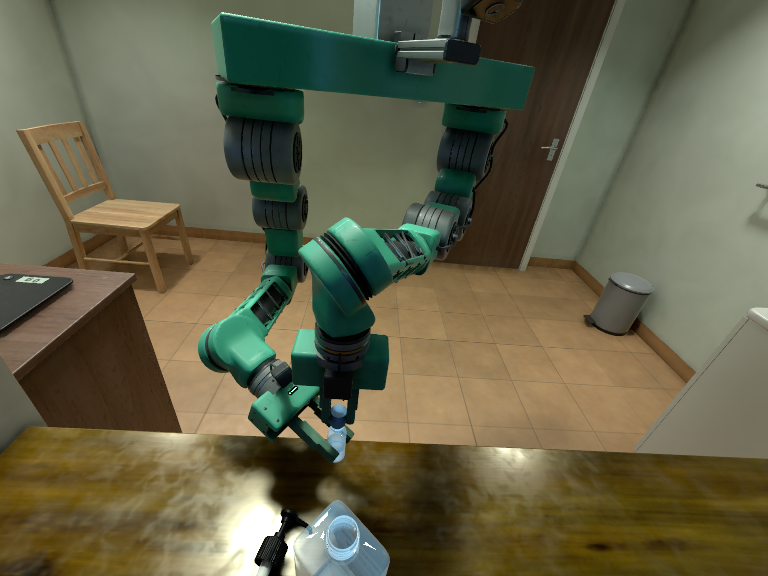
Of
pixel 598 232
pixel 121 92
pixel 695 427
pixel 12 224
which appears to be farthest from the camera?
pixel 598 232

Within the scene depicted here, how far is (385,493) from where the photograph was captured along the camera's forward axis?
21.40 inches

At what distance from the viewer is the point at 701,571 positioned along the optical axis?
49.7 centimetres

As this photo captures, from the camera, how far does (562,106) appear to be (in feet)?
7.612

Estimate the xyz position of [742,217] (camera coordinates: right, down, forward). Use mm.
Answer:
(1865, -367, 1752)

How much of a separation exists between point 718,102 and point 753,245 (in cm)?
87.5

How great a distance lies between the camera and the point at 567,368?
197.1cm

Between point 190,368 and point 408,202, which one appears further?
point 408,202

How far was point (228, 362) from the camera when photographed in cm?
50.0

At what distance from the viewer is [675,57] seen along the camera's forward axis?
2219mm

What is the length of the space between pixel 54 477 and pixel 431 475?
587mm

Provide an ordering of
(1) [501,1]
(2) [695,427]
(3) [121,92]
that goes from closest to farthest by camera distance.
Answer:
(1) [501,1], (2) [695,427], (3) [121,92]

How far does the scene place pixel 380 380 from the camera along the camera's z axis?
15.68 inches

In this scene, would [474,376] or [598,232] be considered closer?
[474,376]

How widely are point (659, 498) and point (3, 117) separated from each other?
3145 mm

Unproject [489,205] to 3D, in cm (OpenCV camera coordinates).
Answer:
(84.1, -65.7, 268.4)

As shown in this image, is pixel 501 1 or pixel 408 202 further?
pixel 408 202

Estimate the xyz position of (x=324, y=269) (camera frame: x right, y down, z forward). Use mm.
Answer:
(-53, -16, 300)

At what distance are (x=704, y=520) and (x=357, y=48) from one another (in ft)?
3.139

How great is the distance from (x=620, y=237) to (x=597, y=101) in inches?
39.40

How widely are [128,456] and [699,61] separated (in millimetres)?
3235

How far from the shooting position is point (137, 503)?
495mm

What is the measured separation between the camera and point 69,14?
82.18 inches
